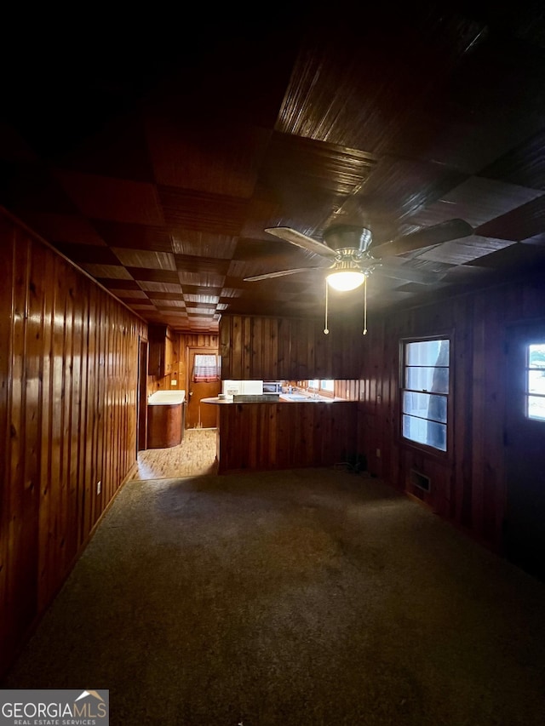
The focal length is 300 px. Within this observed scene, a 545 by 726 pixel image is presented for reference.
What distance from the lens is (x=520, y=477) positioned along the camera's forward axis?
8.04ft

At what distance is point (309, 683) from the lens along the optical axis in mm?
1458

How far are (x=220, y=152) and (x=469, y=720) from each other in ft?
8.58

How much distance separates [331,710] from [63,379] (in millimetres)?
2392

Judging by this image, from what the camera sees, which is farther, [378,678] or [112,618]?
[112,618]

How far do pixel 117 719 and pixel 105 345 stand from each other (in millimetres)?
2664

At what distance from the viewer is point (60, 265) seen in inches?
81.0

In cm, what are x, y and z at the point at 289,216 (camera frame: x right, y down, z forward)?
(9, -76, 154)

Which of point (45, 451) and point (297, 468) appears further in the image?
point (297, 468)

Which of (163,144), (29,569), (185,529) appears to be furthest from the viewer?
(185,529)

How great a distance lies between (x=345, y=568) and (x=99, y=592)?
5.81ft

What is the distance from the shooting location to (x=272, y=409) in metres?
4.55

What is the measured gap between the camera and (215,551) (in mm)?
2514

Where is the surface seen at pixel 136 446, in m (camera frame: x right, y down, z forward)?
(-2.17, 1.34, 4.76)

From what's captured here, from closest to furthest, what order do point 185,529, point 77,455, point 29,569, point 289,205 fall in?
point 289,205 → point 29,569 → point 77,455 → point 185,529

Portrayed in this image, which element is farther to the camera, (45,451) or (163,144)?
(45,451)

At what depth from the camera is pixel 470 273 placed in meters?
2.45

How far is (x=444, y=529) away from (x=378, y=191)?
3.15m

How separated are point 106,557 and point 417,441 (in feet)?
11.2

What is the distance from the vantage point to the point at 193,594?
2.02m

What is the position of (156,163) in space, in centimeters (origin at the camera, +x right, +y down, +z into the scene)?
(-45, -77, 116)

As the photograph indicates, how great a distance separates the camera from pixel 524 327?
2471 millimetres

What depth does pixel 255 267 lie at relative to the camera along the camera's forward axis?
2.34 m
